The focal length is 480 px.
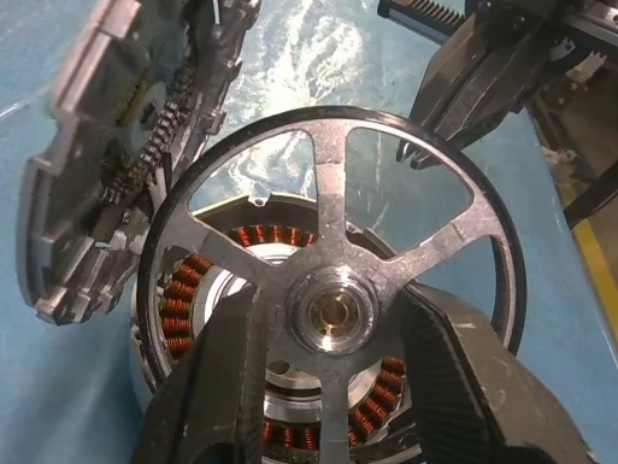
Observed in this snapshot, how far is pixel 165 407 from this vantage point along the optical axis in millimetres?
61

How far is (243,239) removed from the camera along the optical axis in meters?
0.143

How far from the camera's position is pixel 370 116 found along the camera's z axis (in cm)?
9.2

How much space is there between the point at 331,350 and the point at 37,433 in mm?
93

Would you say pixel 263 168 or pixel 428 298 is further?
pixel 263 168

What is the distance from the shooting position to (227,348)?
0.069 meters

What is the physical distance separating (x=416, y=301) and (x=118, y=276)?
0.202 ft

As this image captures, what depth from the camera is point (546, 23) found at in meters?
0.171

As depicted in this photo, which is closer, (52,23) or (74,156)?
(74,156)

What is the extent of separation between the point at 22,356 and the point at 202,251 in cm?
8.6

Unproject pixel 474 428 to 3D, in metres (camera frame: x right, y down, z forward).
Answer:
(0.022, 0.026, 0.061)

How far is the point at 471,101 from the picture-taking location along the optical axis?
6.29 inches

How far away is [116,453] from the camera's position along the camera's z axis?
0.129 m

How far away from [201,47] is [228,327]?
2.69 inches

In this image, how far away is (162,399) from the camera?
0.063 m

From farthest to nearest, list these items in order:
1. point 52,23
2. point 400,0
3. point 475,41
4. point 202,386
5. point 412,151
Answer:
1. point 52,23
2. point 400,0
3. point 475,41
4. point 412,151
5. point 202,386

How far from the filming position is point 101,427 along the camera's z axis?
132 mm

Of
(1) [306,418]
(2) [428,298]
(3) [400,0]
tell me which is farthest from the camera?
(3) [400,0]

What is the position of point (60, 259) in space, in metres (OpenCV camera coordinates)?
(-0.046, 0.005, 0.084)

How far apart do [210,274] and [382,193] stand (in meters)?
0.135

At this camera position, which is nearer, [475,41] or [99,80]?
[99,80]

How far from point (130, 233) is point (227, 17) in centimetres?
5.4

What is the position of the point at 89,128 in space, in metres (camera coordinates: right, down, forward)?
(-0.035, -0.016, 0.073)
